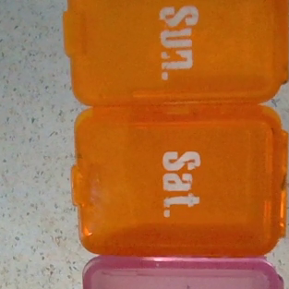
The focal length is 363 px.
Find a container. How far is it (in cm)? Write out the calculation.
Pixel: (177, 164)
Edge pixels: (72, 180), (285, 180)
Size in pixels = 285 - 72 = 213 px
Physical size: about 4.0 cm
Depth = focal length * physical size / size in pixels = 363 * 4.0 / 213 = 6.8 cm
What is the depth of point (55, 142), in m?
0.273
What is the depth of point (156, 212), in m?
0.068
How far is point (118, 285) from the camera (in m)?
0.070
